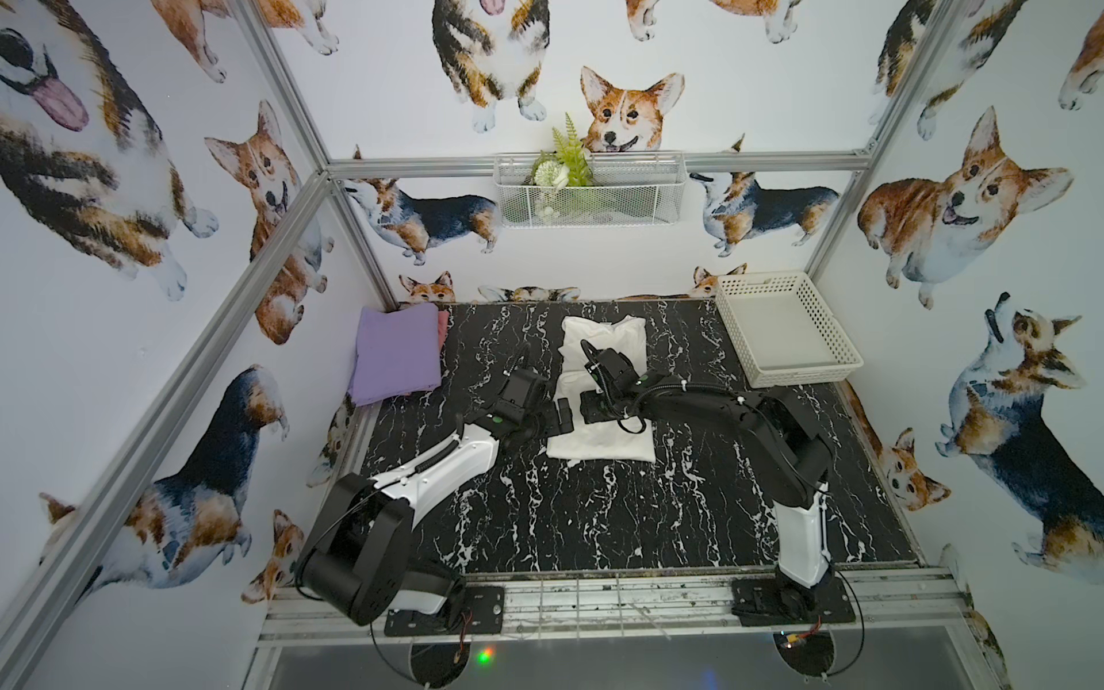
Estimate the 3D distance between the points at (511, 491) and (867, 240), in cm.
99.0
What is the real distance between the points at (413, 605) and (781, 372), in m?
0.853
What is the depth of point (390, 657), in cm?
70.9
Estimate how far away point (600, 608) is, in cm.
76.7
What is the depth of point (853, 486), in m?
0.898
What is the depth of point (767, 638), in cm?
73.3
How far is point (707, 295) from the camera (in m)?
1.282
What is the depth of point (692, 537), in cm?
83.4
